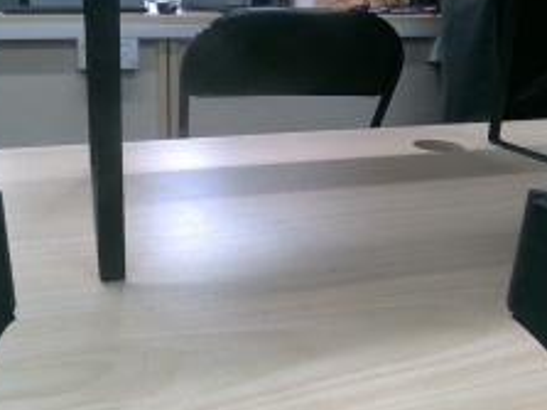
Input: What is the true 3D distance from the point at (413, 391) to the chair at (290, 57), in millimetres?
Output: 944 millimetres
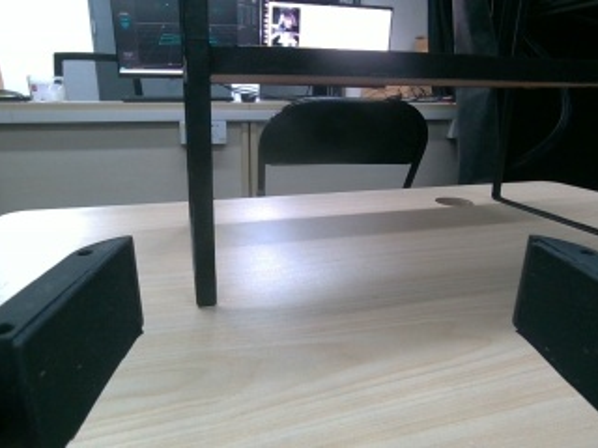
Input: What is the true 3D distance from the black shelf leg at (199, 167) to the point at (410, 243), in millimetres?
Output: 264 millimetres
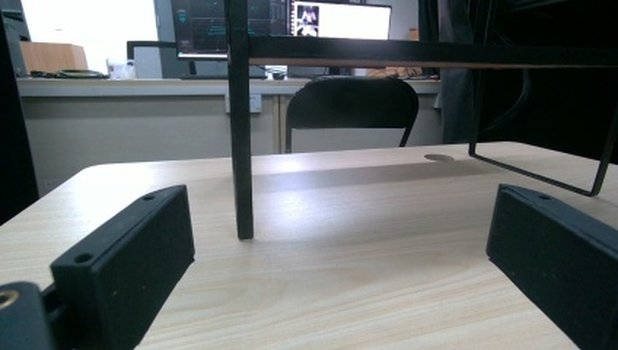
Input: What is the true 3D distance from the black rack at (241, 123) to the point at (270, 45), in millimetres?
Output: 70 millimetres
